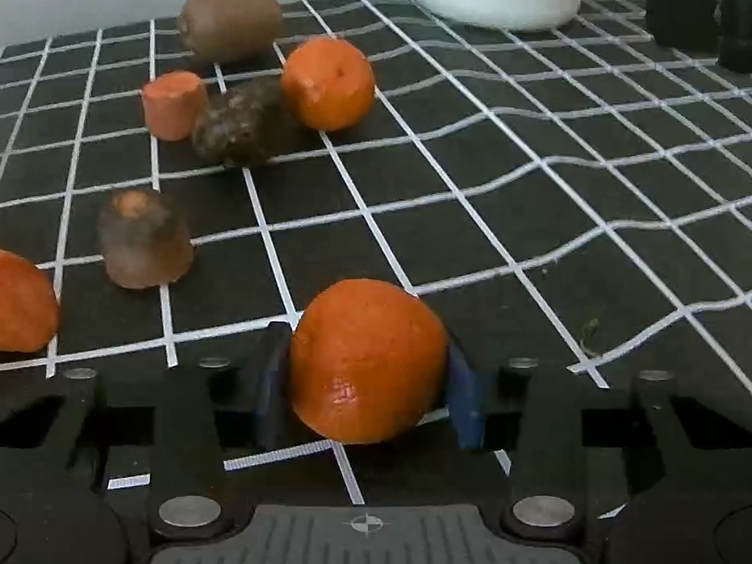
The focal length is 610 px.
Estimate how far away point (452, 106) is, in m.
0.297
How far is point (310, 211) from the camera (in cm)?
22.8
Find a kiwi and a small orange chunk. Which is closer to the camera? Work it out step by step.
Kiwi: at (231, 22), depth ≈ 32.0 cm
Small orange chunk: at (173, 105), depth ≈ 26.2 cm
Comparison: 26.2 < 32.0
Closer: small orange chunk
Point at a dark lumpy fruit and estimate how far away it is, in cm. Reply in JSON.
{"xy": [244, 123], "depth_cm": 23.2}
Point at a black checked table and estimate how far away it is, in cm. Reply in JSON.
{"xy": [611, 240], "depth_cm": 20.7}
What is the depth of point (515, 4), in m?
0.381
